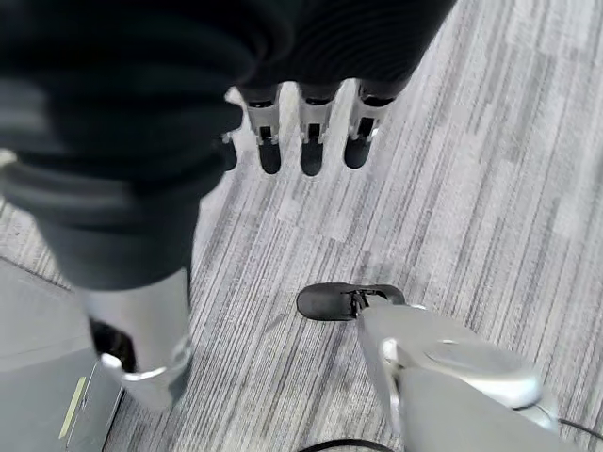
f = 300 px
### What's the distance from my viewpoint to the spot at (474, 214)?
52.5 cm.

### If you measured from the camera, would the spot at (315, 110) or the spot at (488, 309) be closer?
The spot at (315, 110).

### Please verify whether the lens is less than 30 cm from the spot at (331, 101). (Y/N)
Y.

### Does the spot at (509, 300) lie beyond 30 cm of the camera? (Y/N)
Y.

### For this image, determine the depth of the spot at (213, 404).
53.1 cm.

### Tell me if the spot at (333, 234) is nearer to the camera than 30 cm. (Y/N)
N.

